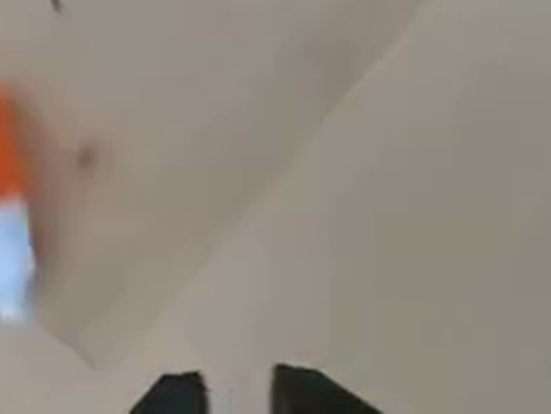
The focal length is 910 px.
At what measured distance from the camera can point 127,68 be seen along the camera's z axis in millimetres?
187

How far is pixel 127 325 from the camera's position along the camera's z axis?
0.195 metres

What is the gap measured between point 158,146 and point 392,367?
0.067m

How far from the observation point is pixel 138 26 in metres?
0.186

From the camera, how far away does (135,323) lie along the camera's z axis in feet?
0.640

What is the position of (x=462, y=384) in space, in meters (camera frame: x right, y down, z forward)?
(0.038, 0.036, 0.192)

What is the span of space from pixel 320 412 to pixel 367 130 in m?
0.101

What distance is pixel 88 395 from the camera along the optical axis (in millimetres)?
199

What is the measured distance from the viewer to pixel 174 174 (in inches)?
7.47

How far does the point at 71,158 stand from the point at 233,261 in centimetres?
4.1

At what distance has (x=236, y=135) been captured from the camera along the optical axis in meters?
0.187

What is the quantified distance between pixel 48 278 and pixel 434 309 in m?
0.082

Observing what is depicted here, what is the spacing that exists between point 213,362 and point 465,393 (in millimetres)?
52

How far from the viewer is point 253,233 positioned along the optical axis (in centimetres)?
19.0

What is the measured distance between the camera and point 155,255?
0.632 feet

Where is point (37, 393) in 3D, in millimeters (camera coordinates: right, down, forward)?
(-54, 42, 199)

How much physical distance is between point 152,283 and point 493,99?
0.078m

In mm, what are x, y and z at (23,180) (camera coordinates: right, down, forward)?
(-54, -6, 190)
